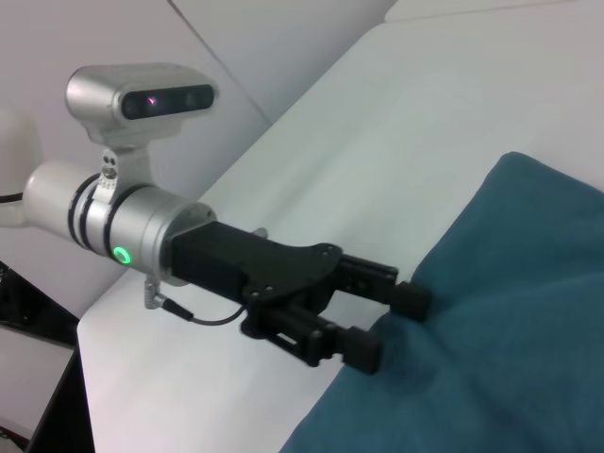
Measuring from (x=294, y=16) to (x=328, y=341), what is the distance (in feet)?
2.18

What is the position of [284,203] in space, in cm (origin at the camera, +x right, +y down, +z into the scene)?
(-2.5, -2.9, 62.5)

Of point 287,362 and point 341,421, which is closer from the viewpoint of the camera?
point 341,421

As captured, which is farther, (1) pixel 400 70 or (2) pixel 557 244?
(1) pixel 400 70

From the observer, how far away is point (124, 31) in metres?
0.76

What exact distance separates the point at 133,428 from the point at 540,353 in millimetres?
362

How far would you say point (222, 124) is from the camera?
0.85m

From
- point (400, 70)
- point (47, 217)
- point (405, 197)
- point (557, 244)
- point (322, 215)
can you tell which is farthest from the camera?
point (400, 70)

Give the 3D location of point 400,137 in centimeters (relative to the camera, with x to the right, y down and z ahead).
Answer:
(9.1, -9.0, 55.9)

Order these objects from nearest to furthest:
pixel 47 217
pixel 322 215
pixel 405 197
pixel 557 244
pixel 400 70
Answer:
pixel 557 244, pixel 47 217, pixel 405 197, pixel 322 215, pixel 400 70

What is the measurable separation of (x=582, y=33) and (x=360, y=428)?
37.4 centimetres

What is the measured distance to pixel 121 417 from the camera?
53.1 cm

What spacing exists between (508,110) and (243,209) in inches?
12.93

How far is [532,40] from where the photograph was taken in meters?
0.53

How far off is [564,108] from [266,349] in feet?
0.97

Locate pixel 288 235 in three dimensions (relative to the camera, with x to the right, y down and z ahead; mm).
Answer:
(-19, 6, 568)

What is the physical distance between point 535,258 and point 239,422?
237 mm

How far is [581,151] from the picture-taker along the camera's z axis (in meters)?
0.39

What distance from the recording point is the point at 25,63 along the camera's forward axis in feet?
2.38

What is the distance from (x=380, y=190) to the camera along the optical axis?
20.36 inches

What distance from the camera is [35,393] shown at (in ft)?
5.69

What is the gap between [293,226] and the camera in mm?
576

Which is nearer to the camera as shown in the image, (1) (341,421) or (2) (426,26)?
(1) (341,421)
